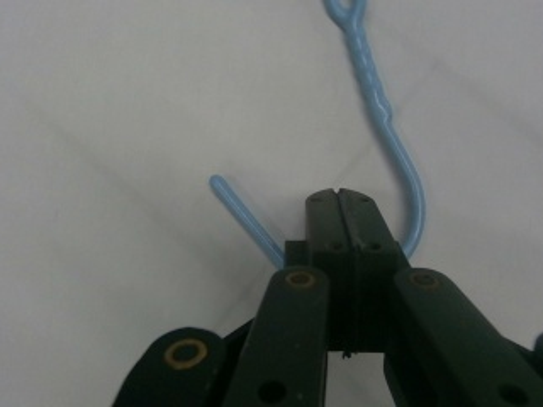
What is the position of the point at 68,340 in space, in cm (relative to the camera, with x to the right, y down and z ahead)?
(-6.2, 4.2, 11.9)

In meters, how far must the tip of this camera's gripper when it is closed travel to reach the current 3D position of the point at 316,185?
0.013

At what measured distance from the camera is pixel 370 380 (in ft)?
0.330

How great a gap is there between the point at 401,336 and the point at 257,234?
0.185 ft

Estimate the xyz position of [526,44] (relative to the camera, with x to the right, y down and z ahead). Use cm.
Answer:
(8.0, -5.0, 10.8)

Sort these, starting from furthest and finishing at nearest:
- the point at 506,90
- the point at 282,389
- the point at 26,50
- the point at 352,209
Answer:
the point at 26,50
the point at 506,90
the point at 352,209
the point at 282,389

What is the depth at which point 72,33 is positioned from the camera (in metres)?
0.129

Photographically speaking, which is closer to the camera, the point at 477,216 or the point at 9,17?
the point at 477,216

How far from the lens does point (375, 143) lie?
112 mm

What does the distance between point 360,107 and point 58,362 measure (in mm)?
122

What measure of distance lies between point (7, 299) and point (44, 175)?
40mm

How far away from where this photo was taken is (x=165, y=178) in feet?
0.392

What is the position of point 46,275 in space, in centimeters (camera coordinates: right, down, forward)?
(-7.0, 2.3, 12.2)

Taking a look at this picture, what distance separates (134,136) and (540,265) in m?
0.130

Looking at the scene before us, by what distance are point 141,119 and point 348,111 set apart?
0.217ft

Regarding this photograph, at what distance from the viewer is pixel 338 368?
0.333 feet

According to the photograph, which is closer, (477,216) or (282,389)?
(282,389)

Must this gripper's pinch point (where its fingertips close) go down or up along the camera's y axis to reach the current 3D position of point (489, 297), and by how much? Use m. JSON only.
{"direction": "down", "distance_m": 0.021}

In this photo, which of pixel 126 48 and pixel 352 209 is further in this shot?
pixel 126 48

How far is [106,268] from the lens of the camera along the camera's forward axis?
0.119 metres

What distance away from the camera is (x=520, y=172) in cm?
10.5

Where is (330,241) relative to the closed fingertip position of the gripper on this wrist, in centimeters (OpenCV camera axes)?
(-0.6, 0.2, -3.5)

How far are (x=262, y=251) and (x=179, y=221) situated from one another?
0.028m

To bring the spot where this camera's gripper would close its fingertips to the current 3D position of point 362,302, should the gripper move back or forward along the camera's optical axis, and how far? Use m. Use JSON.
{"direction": "back", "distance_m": 0.037}

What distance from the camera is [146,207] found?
0.119m

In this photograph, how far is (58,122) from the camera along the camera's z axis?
126 mm

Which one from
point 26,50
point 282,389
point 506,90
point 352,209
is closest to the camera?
point 282,389
